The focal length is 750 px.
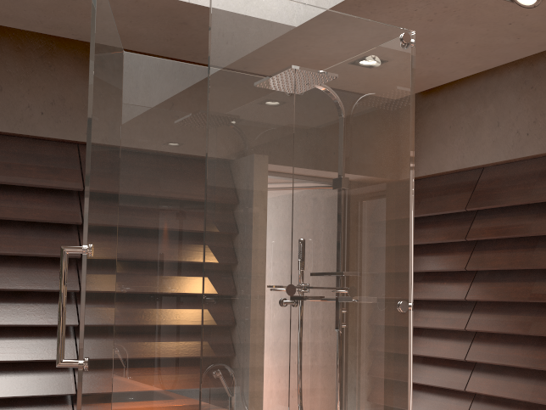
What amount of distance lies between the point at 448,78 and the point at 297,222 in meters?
2.41

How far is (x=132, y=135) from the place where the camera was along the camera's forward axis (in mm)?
3331

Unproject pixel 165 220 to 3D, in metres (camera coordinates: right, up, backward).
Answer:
(-0.48, -0.07, -3.37)

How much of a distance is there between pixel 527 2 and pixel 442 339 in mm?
2332

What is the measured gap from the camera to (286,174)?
2673 mm

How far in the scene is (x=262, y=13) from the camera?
2683 millimetres

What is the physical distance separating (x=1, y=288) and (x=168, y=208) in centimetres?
120

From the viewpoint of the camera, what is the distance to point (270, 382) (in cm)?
256

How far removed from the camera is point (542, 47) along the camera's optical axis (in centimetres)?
412

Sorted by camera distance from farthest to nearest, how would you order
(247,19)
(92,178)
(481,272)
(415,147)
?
(415,147) → (481,272) → (247,19) → (92,178)

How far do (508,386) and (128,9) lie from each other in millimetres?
2991

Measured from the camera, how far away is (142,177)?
3333 mm

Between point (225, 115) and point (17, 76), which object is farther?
point (17, 76)

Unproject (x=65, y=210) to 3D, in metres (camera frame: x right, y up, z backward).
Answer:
(-1.16, -0.03, -4.19)

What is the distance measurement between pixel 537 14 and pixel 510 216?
4.44ft

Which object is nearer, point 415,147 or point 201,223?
point 201,223

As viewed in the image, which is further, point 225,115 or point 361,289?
point 361,289

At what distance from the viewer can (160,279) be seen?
333 centimetres

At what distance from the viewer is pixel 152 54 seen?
4604mm

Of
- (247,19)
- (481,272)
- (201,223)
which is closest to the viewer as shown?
(247,19)

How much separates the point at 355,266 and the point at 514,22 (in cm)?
172

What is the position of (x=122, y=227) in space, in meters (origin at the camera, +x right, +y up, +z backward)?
(-0.66, -0.10, -3.27)

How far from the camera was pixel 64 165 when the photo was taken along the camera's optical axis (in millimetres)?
4259
